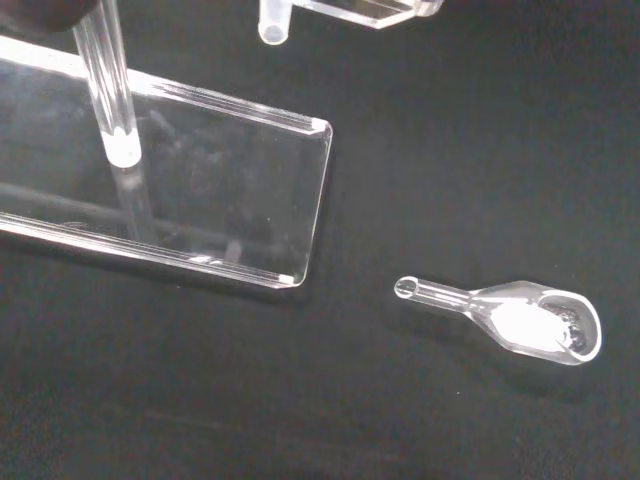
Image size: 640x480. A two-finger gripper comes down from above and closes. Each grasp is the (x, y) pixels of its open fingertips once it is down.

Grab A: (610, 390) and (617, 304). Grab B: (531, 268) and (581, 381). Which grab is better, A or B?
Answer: B

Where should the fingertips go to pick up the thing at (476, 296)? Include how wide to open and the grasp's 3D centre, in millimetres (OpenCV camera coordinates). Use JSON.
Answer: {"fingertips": [[509, 266], [538, 364]], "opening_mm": 52, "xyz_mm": [103, 38, 316]}

